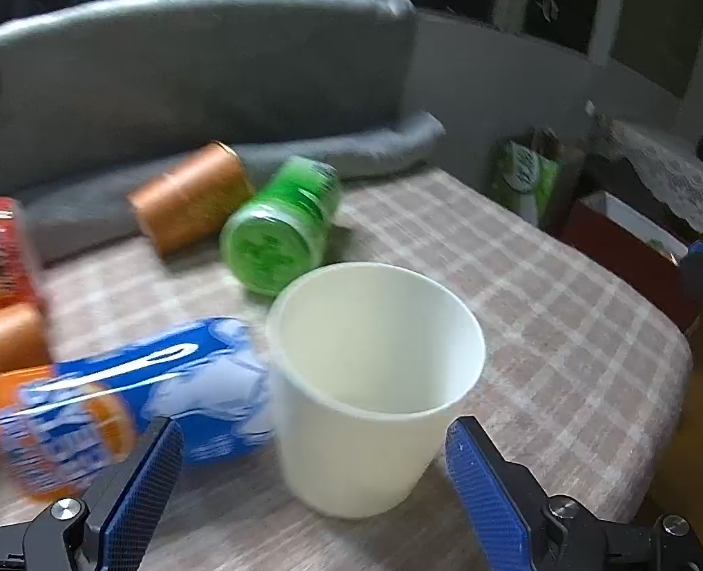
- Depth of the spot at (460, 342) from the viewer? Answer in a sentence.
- The depth is 0.16 metres.
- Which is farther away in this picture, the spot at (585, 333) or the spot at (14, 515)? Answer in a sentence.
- The spot at (585, 333) sits farther back.
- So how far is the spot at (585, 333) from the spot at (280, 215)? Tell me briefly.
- Roughly 0.25 metres.
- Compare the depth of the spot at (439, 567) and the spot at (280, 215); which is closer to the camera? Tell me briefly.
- The spot at (439, 567).
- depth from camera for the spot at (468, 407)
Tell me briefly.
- 0.24 metres from the camera.
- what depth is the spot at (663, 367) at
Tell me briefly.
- 0.29 metres from the camera.
